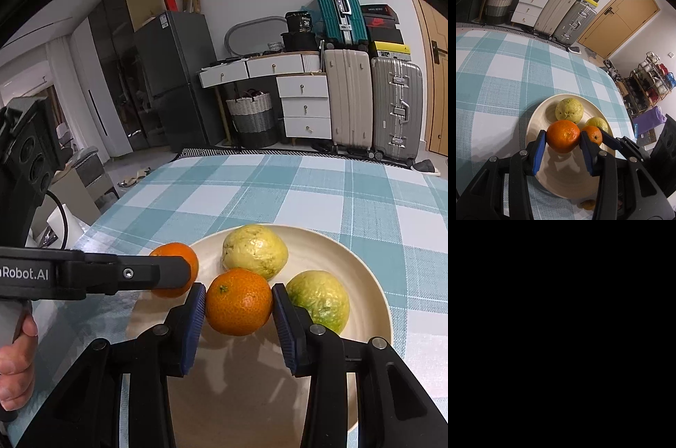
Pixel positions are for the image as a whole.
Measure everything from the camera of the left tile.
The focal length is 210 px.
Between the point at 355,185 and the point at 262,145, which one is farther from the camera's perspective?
the point at 262,145

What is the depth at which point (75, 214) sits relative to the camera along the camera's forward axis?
0.965 meters

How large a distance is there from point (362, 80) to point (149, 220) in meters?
1.401

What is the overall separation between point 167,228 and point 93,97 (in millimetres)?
3176

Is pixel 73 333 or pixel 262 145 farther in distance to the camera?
pixel 262 145

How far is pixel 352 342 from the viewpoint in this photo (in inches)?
2.51

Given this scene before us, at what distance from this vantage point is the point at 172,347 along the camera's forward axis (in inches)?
2.70

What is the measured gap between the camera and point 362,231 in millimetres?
191

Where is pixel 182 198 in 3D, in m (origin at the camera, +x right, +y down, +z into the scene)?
(-0.067, -0.042, 0.339)

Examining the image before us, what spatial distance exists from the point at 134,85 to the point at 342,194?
2.491 meters

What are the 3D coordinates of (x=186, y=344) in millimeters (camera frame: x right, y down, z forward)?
(-15, 45, 70)

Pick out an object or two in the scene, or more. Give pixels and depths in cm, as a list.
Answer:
- plate (363, 304): 12.2 cm

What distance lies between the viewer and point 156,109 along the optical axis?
182.8 cm

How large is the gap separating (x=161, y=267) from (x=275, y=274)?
8.9 cm

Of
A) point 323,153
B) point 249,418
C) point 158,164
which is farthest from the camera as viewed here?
point 158,164

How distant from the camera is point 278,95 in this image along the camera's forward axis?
143.0cm

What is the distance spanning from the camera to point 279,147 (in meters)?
1.555

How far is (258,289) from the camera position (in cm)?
10.8
